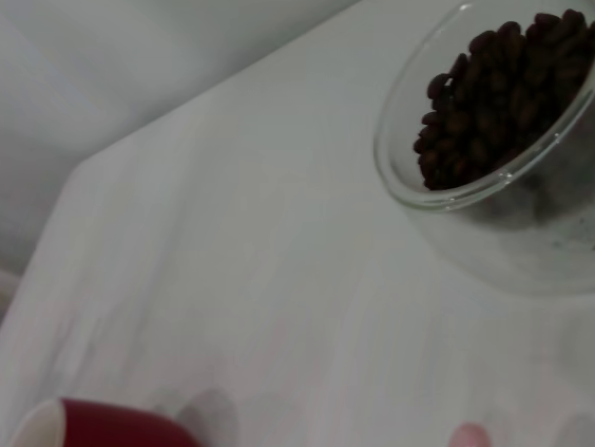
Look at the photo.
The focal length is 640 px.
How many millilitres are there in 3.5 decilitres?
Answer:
There are 350 millilitres in 3.5 decilitres.
So how far away from us is the counter near (x=244, y=255) in this picture? (in centimetres) Answer in a sentence.
Answer:
From the lens, the counter near (x=244, y=255) is about 40.5 cm away.
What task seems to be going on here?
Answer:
Probably moving coffee beans between containers
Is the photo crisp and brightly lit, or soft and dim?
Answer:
The photo is rather soft and dimly lit.
Depth check: which is nearer the camera, the spot at pixel (x=293, y=5) or the spot at pixel (x=460, y=370)? Answer in a sentence.
Answer:
Comparing the spot at pixel (x=293, y=5) with the spot at pixel (x=460, y=370), the nearer to the camera is the spot at pixel (x=460, y=370).
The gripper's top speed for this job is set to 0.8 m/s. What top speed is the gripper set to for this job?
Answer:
The gripper's top speed is set to 0.8 m/s.
What's the depth to the red cup near (x=107, y=445)? (in centimetres) Answer in a sentence.
Answer:
The red cup near (x=107, y=445) lies at roughly 30.7 cm from the camera.
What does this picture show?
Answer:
A clear glass bowl of dark coffee beans sits on a pale surface, with part of a red cup at the lower left and a pinkish tip at the bottom edge.
